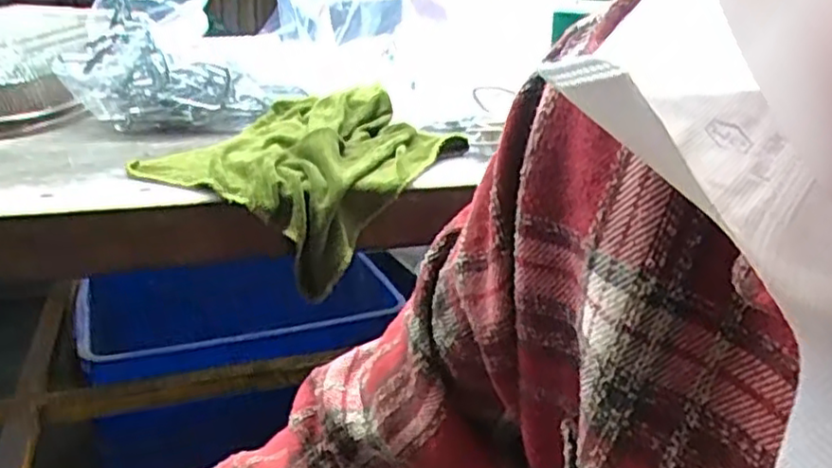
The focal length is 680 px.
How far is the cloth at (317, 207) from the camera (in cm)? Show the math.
Edge pixels: (130, 161), (325, 297)
True size ≈ 21.2 cm
Size in pixels = √((325 - 130)² + (297 - 161)²) = 238 px
Distance = focal length × true size / size in pixels = 680 × 21.2 / 238 = 60.6 cm
